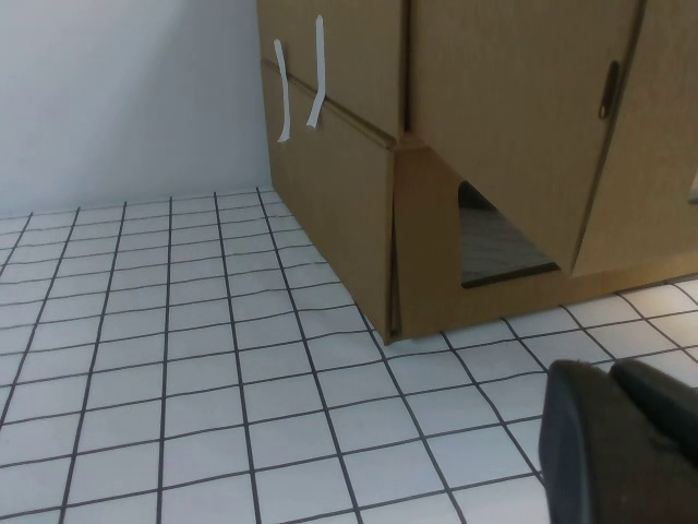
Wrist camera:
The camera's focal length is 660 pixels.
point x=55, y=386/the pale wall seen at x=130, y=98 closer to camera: point x=55, y=386
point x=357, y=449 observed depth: 14.4 inches
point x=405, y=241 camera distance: 16.7 inches
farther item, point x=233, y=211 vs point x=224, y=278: point x=233, y=211
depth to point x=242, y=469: 14.0 inches
